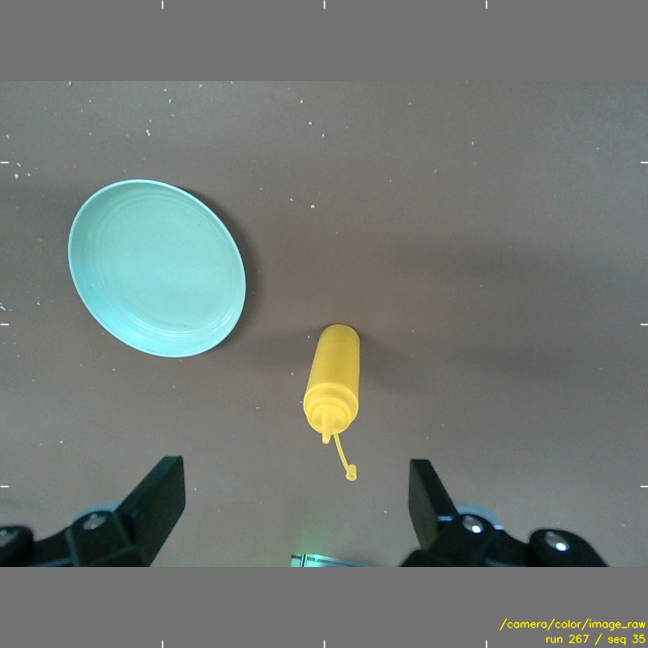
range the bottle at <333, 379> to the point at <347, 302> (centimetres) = 12.9
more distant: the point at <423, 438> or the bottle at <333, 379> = point at <423, 438>
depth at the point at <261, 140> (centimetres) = 38.6
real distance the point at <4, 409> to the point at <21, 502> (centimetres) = 18.8
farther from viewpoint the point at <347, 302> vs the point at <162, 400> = point at <162, 400>
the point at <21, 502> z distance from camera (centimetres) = 63.8
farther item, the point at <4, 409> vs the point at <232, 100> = point at <4, 409>
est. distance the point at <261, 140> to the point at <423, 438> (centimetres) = 40.2
